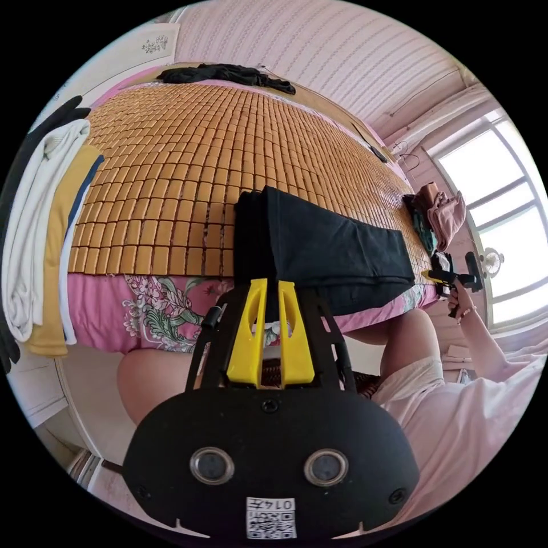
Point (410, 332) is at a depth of 41.4cm.
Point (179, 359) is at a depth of 19.6cm.
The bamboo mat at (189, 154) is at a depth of 23.6cm.
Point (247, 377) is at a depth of 6.0cm.
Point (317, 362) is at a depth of 6.6cm.
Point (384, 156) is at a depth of 87.4cm.
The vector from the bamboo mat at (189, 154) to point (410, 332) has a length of 78.6cm.
